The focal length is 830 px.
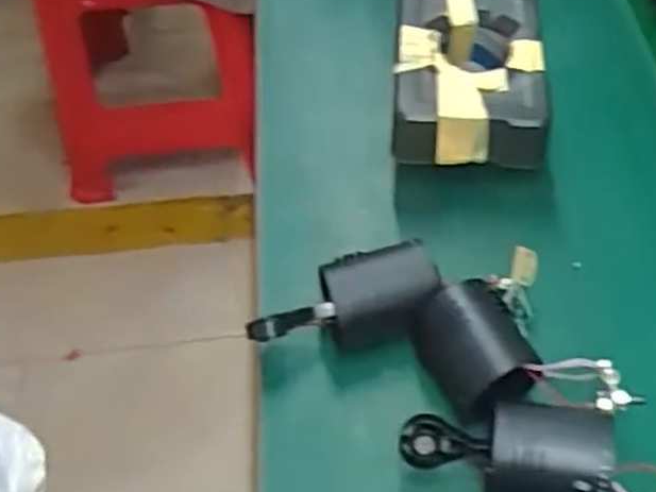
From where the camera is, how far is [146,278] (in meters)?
1.546

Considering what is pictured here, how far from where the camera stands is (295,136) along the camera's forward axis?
1.083 meters

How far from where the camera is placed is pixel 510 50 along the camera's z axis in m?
0.598

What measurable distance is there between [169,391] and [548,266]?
91.9cm

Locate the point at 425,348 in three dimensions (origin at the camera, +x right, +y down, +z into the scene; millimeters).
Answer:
(61, 62, 513)

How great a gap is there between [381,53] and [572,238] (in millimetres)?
379

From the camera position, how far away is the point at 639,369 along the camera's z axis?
21.28 inches

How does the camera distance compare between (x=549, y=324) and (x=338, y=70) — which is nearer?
(x=549, y=324)

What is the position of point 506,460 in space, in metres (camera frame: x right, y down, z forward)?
(0.097, 0.114, 0.449)

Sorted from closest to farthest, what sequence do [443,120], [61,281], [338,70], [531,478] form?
1. [531,478]
2. [443,120]
3. [338,70]
4. [61,281]

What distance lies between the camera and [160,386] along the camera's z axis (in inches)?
55.28

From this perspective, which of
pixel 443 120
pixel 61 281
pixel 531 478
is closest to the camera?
pixel 531 478

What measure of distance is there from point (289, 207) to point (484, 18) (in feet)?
1.742

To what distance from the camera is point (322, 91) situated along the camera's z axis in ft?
3.316

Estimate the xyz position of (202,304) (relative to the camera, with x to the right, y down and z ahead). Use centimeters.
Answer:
(-19.8, 9.3, 146.8)

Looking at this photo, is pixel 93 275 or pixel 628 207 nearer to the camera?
pixel 628 207

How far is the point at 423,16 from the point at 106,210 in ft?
3.621

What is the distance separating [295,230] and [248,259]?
42.0 centimetres

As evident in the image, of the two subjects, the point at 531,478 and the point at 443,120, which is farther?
the point at 443,120

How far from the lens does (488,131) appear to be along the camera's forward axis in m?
0.572

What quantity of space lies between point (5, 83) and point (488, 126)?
151.6cm

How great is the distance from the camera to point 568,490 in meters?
0.440

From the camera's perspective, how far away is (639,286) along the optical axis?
571 millimetres
